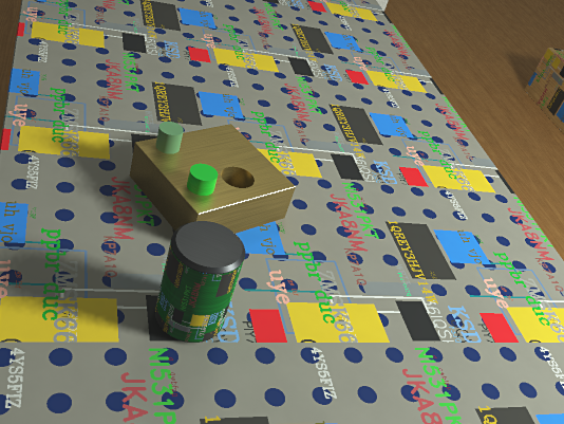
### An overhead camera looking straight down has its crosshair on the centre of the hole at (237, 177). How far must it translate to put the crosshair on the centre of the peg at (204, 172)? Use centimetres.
5.7

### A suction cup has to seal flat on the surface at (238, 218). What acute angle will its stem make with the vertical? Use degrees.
90

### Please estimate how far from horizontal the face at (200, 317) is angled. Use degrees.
90

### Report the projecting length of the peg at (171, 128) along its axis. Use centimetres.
2.9

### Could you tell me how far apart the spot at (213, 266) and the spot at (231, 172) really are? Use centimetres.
25.7

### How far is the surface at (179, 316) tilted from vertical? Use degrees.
0

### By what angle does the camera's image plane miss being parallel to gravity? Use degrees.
37

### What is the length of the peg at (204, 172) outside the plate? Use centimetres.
2.2

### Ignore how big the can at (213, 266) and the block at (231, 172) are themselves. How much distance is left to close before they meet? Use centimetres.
7.2

